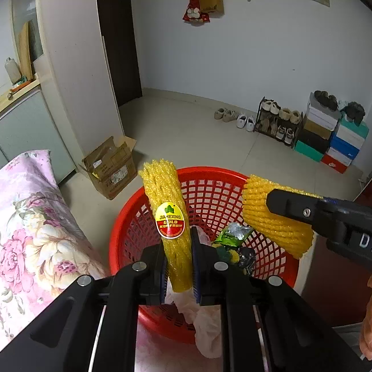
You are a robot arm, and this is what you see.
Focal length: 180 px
Give the depth of the surface at (x=146, y=56) relative to the camera.
Answer:
Approximately 64.9 inches
Distance between the shoe rack at (x=278, y=120) and the pale tiled floor at (x=195, y=134) please
Answer:
Approximately 29.1 inches
Which is nearer to the camera, would you say: the open brown cardboard box at (x=109, y=166) or the crumpled green-and-silver foil wrapper at (x=232, y=235)?
Answer:
The crumpled green-and-silver foil wrapper
Identify the one closer to the camera: the surface at (x=130, y=191) or the shoe rack at (x=278, y=120).
Answer:
The surface at (x=130, y=191)
